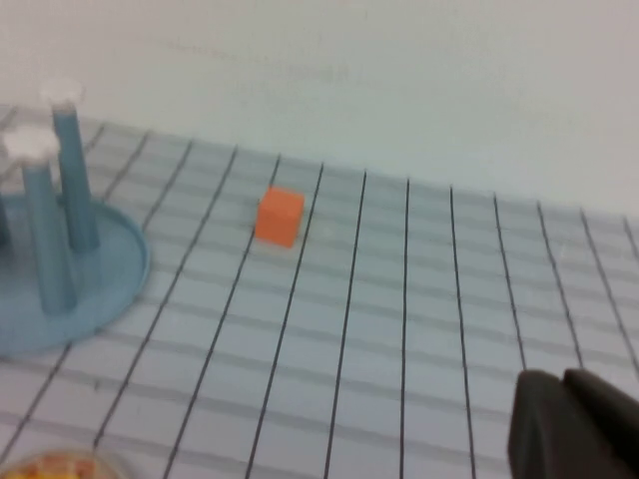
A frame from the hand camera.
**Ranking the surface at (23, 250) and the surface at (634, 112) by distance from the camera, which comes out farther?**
The surface at (634, 112).

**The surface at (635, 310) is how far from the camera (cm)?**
Approx. 55.7 cm.

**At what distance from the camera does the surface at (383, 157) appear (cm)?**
Approx. 66.2 cm.

